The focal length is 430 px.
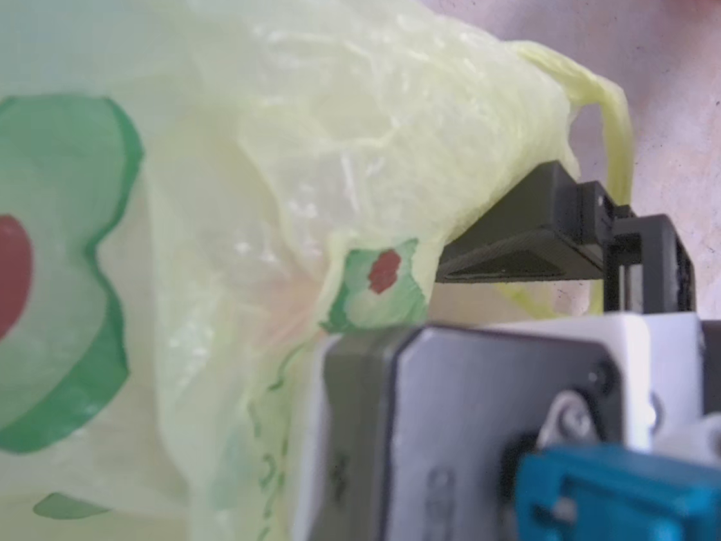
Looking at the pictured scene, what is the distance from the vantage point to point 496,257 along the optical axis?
0.129 metres

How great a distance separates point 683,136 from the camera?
25.7cm

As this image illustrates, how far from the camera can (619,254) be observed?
0.112 meters

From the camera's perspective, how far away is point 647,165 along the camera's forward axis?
256 millimetres

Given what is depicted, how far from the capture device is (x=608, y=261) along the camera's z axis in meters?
0.114

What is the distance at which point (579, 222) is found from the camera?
0.380ft

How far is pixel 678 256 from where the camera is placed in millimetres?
108
